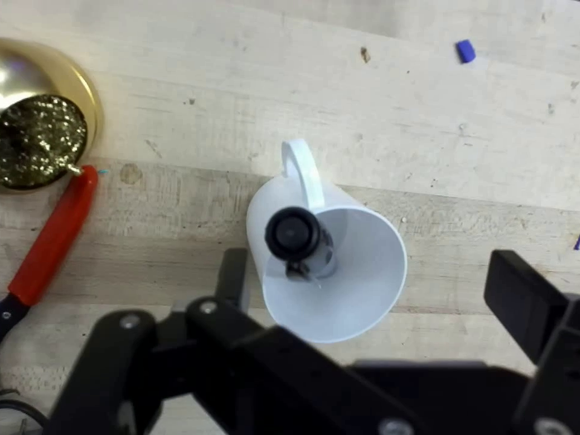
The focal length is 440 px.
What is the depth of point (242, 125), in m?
0.260
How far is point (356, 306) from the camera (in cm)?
24.0
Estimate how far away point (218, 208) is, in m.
0.274
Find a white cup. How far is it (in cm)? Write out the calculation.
Location: (327, 313)
Opposite edges: (253, 196), (381, 317)
Apparent size = √((381 − 253)² + (317 − 196)²) = 176 px
True size ≈ 10.0 cm
Distance from the camera = focal length × true size ÷ apparent size = 440 × 10.0 ÷ 176 = 25.0 cm
